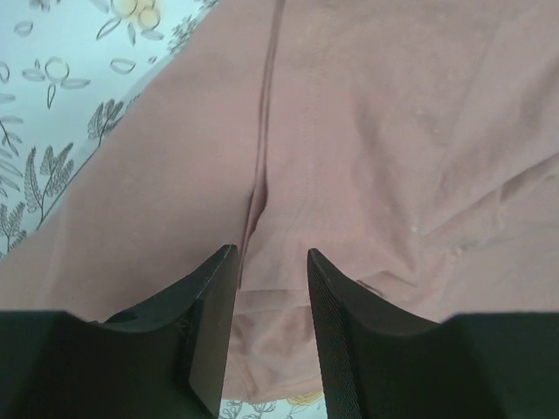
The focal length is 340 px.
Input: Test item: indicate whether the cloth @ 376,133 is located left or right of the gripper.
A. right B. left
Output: A
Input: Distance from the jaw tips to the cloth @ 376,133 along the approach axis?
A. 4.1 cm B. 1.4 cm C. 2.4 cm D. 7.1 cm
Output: D
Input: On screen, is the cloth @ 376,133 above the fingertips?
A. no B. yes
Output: B
